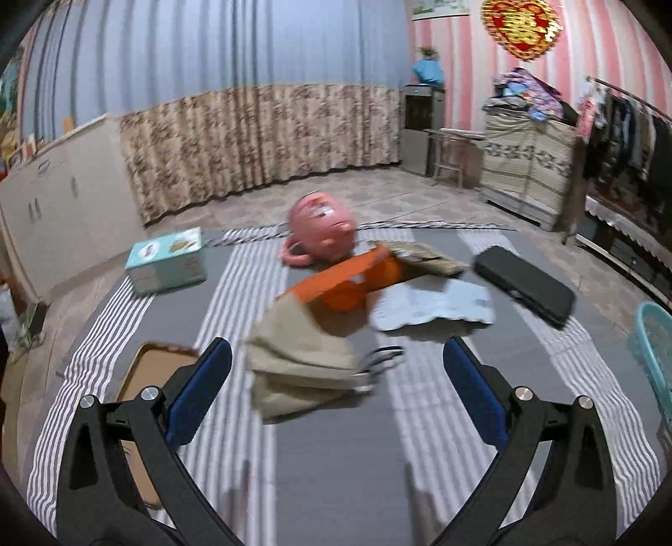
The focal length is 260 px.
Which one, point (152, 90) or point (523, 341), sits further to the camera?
point (152, 90)

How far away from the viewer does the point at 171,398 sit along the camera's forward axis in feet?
0.201

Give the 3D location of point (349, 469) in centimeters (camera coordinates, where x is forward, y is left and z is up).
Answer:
(13.0, -0.9, -13.0)

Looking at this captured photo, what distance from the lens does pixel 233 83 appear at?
61.82 inches

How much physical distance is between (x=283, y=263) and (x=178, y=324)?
0.154 m

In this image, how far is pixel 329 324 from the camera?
9.52 inches

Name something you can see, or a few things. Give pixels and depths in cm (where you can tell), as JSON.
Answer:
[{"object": "orange packet", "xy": [349, 286]}, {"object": "beige pouch", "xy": [305, 370], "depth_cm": 16.2}]

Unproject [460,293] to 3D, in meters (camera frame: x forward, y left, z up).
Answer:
(0.238, -0.125, -0.026)

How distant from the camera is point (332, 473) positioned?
12.7cm

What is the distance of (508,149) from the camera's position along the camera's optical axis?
153.4cm

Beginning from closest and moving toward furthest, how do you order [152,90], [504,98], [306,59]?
[152,90], [504,98], [306,59]

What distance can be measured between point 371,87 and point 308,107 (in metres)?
0.755

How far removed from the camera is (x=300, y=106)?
2.010 meters

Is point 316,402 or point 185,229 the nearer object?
point 316,402

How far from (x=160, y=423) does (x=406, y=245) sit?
300 millimetres

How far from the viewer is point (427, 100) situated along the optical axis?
7.009ft

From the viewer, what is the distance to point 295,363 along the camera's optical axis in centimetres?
16.4

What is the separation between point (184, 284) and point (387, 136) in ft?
9.350
